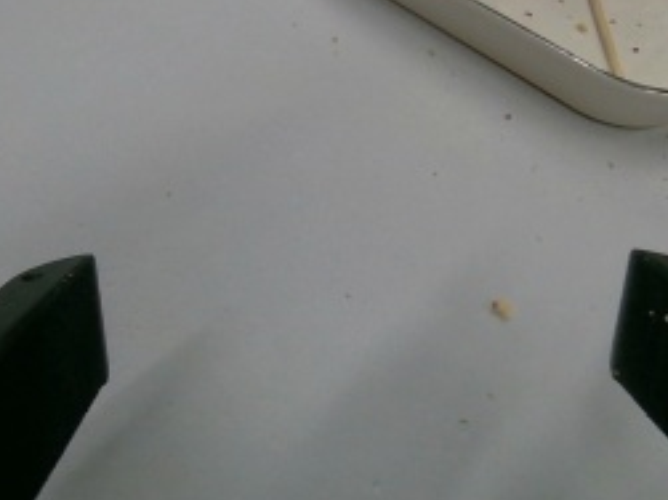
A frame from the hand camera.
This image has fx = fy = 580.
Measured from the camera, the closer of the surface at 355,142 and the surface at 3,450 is the surface at 3,450.
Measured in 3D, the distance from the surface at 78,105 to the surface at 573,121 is 0.141 meters.
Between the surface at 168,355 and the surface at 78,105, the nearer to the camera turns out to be the surface at 168,355.
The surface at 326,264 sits 0.135 meters from the camera.
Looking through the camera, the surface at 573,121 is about 0.171 meters away.
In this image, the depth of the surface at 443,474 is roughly 0.112 meters.
